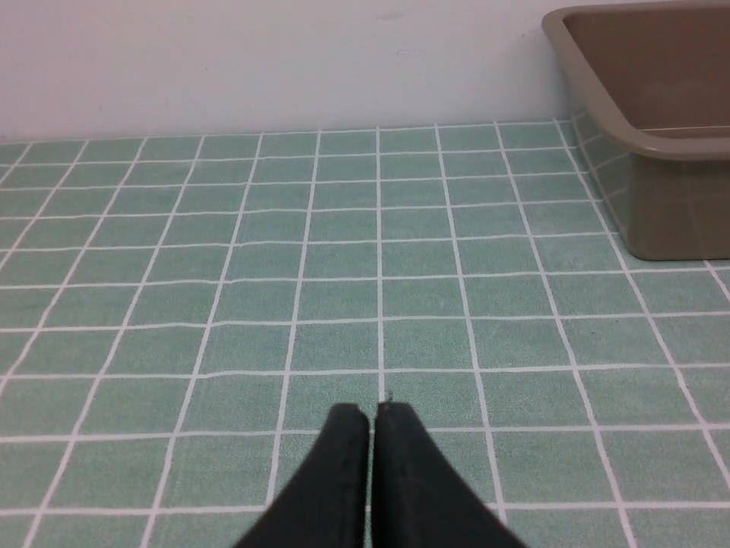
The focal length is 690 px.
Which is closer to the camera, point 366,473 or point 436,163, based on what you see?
point 366,473

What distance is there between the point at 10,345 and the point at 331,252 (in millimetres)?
188

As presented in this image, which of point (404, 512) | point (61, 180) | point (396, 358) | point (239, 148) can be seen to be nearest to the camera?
point (404, 512)

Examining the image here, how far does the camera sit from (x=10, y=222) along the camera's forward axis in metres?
0.464

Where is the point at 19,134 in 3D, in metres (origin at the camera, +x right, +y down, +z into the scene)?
(-0.285, -0.115, 0.568)

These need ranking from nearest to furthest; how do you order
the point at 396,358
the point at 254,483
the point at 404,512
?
the point at 404,512 → the point at 254,483 → the point at 396,358

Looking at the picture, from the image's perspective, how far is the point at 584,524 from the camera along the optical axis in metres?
0.276

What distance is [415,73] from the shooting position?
1.796 feet

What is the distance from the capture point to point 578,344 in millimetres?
359

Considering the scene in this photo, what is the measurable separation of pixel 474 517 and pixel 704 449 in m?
0.268

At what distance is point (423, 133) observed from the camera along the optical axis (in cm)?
56.3

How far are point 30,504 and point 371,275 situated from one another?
0.697ft

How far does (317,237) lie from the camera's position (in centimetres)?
44.5

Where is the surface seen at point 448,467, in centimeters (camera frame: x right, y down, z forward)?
(1.1, 2.6, 9.2)

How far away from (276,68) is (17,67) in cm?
20.0

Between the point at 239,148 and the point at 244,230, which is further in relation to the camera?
the point at 239,148

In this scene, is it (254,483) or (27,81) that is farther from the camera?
(27,81)

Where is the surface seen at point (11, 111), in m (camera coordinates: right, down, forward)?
(-0.286, -0.131, 0.556)

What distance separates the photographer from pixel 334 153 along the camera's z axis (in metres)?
0.538

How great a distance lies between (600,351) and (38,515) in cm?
27.3

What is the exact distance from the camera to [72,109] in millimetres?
558

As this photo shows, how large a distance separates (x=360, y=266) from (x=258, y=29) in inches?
8.74

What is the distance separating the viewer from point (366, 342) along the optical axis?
363 mm
